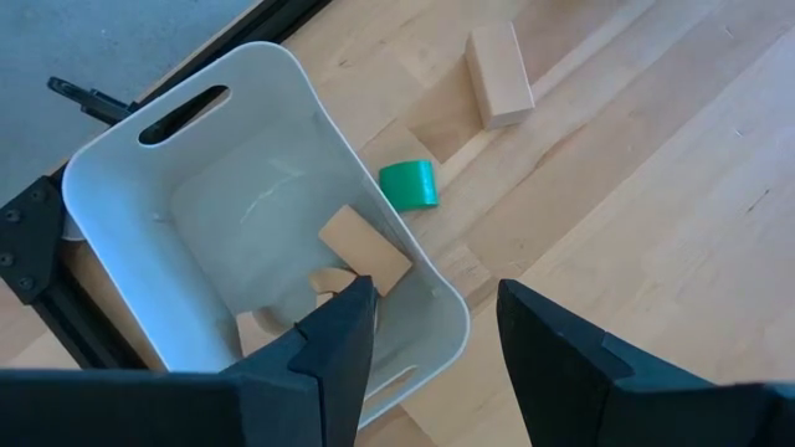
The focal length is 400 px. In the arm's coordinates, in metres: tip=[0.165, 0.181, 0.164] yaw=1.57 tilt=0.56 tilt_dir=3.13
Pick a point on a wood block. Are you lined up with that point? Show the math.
Wood block: at (352, 237)
Where the gripper would land: (415, 307)
Offset right in the picture ~ -0.042 m
Offset up in the picture ~ 0.045 m
Picture right, in the arm's axes = (cos(yaw), sin(yaw)) = (cos(1.57), sin(1.57)) = (0.001, 1.000)
Picture up, in the arm's axes = (-sin(yaw), cos(yaw)) = (-1.000, 0.001)
Move = offset right * picture right + offset up * picture up = -0.042 * (0.001, 1.000) + 0.045 * (-1.000, 0.001) = (-0.045, -0.042) m
New position = tip + move = (0.165, 0.181) + (-0.045, -0.042) = (0.120, 0.139) m
Length of the move = sqrt((-0.045)**2 + (-0.042)**2) = 0.062 m
Lined up (within 0.02 m)? 0.062 >= 0.02, so no
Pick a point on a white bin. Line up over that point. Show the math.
White bin: at (203, 206)
Where the gripper would land: (415, 307)
Offset right in the picture ~ -0.149 m
Offset up in the picture ~ 0.070 m
Picture right, in the arm's axes = (cos(yaw), sin(yaw)) = (cos(1.57), sin(1.57)) = (0.001, 1.000)
Picture up, in the arm's axes = (-sin(yaw), cos(yaw)) = (-1.000, 0.001)
Move = offset right * picture right + offset up * picture up = -0.149 * (0.001, 1.000) + 0.070 * (-1.000, 0.001) = (-0.070, -0.149) m
New position = tip + move = (0.165, 0.181) + (-0.070, -0.149) = (0.095, 0.032) m
Length of the move = sqrt((-0.070)**2 + (-0.149)**2) = 0.165 m
Already lined up (within 0.02 m)? 0.165 >= 0.02, so no
